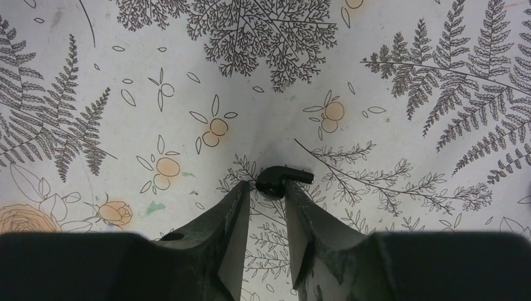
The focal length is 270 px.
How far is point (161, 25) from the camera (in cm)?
12.8
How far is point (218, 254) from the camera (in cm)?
6.5
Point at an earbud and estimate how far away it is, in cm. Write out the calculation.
Pixel: (275, 174)
Endpoints: (258, 190), (300, 170)
Size in the image = √((300 − 258)² + (190 − 170)²) = 47 px
Real size ≈ 2.5 cm
Distance from the camera = focal length × real size / size in the image = 270 × 2.5 / 47 = 14.4 cm
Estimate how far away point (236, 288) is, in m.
0.095
